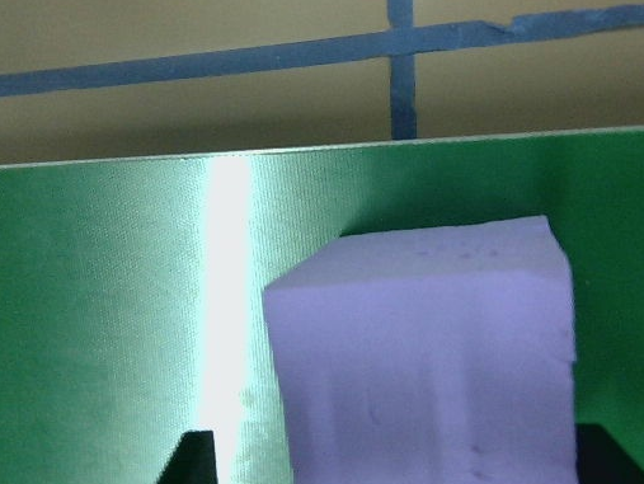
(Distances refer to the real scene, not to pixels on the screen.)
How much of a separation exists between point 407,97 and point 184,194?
9.9 cm

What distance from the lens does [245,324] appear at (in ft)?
0.622

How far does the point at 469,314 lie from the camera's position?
12.1cm

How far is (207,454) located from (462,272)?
0.241ft

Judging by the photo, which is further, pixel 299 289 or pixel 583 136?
pixel 583 136

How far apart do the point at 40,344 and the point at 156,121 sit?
0.107 m

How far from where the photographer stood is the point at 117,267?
0.199m

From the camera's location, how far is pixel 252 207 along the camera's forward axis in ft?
0.596

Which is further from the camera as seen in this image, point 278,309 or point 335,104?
point 335,104

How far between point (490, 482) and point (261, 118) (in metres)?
0.174

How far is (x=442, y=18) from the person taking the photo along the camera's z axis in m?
0.223

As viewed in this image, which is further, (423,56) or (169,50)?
(169,50)

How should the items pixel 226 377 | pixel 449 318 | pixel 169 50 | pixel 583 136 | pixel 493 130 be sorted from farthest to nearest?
pixel 169 50 → pixel 493 130 → pixel 226 377 → pixel 583 136 → pixel 449 318

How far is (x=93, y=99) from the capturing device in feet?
0.892

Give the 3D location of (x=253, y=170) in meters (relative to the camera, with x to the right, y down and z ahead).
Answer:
(-0.021, -0.022, 0.179)

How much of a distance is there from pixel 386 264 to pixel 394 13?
133 mm

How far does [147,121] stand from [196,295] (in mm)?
109

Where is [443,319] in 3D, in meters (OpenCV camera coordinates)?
(0.026, 0.016, 0.122)

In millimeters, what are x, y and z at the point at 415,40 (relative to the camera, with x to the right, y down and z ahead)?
(37, -79, 227)

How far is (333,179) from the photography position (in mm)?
173

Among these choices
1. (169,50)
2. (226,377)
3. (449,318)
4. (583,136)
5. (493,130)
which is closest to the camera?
(449,318)

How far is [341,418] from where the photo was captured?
0.132 metres

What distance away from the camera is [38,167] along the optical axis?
0.657 feet
